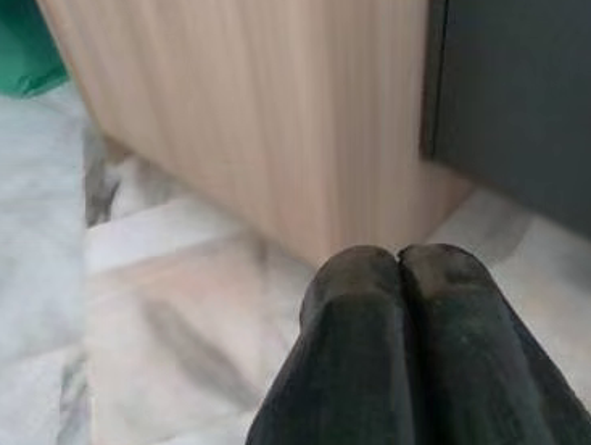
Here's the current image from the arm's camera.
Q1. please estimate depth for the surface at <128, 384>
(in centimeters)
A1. Estimated at 94.4 cm.

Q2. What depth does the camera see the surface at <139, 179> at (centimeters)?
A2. I'd estimate 121.0 cm.

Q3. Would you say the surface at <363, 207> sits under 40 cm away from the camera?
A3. no

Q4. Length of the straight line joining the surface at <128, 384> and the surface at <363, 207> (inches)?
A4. Straight line: 16.5 in.

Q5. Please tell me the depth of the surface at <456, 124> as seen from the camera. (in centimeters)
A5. Somewhere near 79.6 cm.

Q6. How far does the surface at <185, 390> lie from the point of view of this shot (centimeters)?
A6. Somewhere near 92.7 cm.

